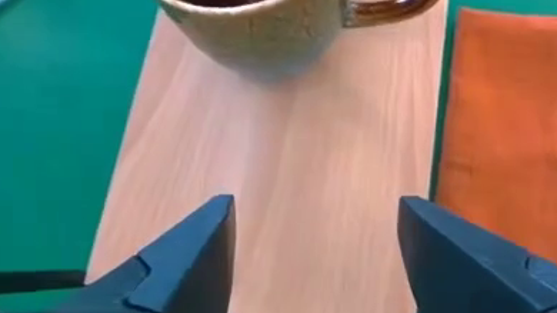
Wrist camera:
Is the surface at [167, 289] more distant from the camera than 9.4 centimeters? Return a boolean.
False
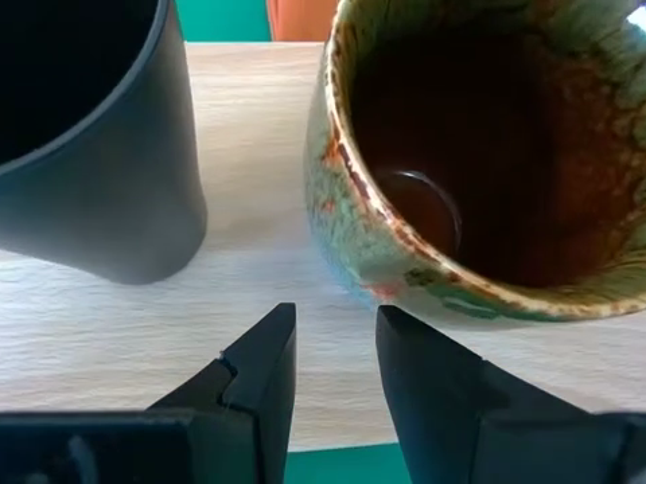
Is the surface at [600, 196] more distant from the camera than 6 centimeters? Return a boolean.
True
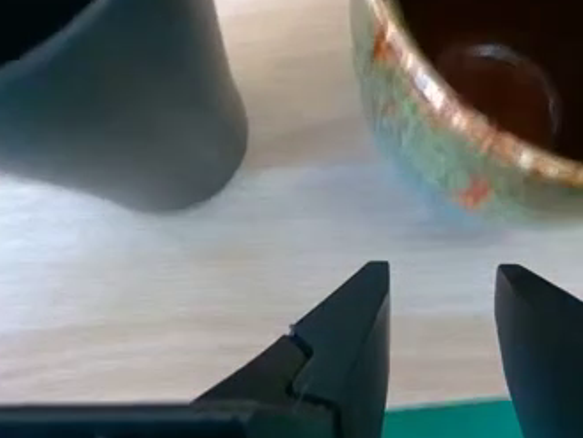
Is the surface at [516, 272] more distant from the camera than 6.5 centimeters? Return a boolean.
True
